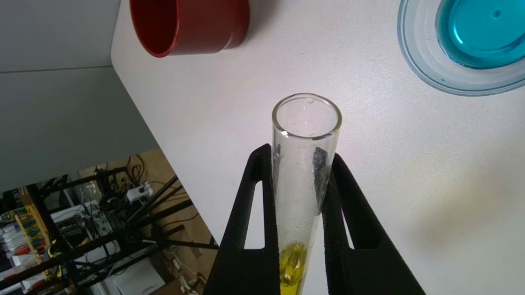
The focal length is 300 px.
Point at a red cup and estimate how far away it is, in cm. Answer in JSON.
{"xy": [183, 27], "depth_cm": 25.5}
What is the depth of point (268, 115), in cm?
33.6
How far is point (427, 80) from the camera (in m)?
0.185
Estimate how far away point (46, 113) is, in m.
0.578
